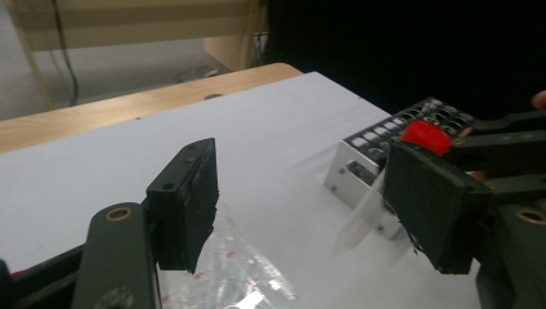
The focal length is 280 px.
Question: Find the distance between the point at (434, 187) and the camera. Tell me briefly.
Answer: Looks like 7.8 cm.

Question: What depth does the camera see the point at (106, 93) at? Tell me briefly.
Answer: 167.6 cm, roughly.

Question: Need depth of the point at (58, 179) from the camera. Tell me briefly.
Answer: 30.2 cm, roughly.

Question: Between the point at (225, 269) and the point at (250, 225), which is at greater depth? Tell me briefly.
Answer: I'd go with the point at (250, 225).

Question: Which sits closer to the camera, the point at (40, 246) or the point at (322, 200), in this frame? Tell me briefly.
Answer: The point at (40, 246) is closer.

